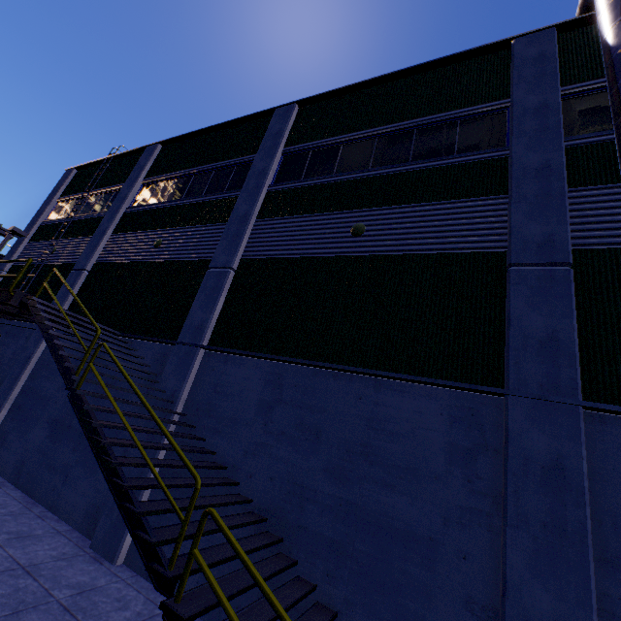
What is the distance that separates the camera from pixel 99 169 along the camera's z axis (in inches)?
690

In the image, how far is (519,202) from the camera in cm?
650

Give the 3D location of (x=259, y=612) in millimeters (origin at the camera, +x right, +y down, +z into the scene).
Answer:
(-663, 3932, 4039)

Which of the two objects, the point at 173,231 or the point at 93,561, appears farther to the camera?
the point at 173,231

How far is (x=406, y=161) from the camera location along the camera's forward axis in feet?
28.8

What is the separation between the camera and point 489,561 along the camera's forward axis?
4500 mm

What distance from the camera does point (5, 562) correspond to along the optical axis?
19.0ft

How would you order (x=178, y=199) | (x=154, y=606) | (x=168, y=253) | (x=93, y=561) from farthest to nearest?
(x=178, y=199) > (x=168, y=253) > (x=93, y=561) > (x=154, y=606)

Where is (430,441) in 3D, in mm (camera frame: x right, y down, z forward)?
(2103, 2307, 5449)

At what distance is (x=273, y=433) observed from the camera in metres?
6.69

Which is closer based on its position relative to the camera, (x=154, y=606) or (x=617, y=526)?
(x=617, y=526)

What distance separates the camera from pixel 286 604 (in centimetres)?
438

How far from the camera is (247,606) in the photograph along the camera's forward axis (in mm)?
4078

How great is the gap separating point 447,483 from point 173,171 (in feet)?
50.5

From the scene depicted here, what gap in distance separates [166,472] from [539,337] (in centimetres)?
831

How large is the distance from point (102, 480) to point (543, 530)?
9439mm

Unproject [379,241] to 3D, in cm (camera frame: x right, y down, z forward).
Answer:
(174, -174, 777)

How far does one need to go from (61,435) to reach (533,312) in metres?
12.7

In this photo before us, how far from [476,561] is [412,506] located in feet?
3.41

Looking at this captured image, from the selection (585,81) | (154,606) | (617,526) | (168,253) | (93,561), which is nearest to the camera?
(617,526)

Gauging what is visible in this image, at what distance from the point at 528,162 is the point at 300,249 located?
18.5 ft

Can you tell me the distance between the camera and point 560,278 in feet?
18.2

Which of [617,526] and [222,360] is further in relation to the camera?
[222,360]
